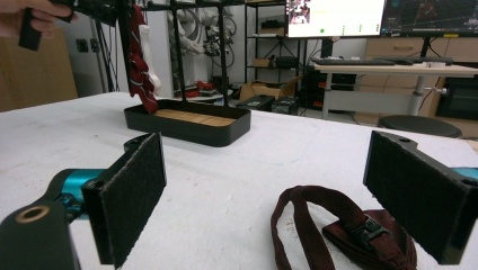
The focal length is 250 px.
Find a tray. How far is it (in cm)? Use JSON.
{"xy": [197, 115], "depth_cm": 43.9}
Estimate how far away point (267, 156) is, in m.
0.302
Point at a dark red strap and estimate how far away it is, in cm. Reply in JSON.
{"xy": [377, 253], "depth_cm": 14.2}
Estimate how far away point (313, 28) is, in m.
1.638
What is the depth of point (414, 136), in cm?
36.4
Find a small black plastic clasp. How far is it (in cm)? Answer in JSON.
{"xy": [371, 231], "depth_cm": 15.6}
